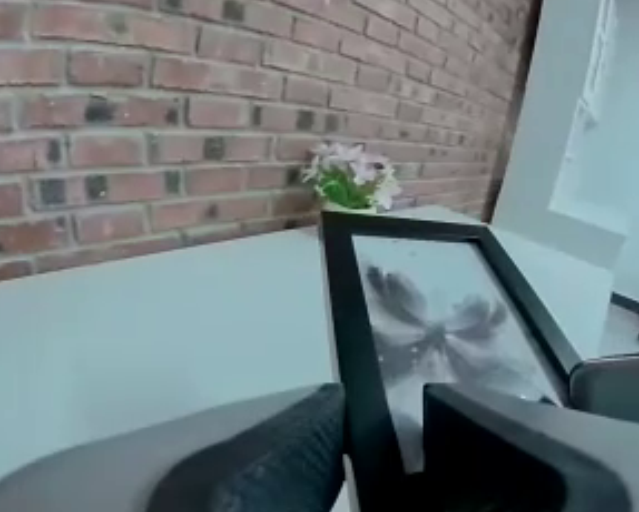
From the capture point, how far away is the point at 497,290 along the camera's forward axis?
149 millimetres

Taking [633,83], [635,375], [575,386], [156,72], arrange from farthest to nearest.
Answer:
[633,83] > [156,72] > [575,386] > [635,375]

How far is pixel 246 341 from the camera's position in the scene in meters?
0.386

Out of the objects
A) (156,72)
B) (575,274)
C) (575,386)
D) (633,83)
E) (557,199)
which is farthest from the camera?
(633,83)

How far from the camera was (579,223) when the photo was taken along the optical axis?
1.086m

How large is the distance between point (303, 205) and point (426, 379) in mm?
638

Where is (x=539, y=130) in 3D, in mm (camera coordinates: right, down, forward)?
(898, -513, 1131)

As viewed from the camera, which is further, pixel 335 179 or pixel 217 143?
pixel 335 179

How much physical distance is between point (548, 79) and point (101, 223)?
1529mm

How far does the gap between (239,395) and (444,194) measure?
1.027 meters

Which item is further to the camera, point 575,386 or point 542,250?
point 542,250

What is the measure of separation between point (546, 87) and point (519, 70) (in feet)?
0.573

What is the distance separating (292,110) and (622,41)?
241.4 cm

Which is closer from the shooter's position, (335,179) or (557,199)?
(335,179)

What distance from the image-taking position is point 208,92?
50.5 centimetres

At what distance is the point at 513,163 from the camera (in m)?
1.254

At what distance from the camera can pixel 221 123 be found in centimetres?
54.5

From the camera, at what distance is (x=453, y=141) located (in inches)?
40.56

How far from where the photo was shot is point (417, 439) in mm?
113

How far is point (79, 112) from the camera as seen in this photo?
0.402 metres

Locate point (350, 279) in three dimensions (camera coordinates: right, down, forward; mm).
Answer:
(13, 10, 146)

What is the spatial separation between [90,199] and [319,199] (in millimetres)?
452

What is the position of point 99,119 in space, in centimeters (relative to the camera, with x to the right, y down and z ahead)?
(-32.0, -18.5, 42.4)
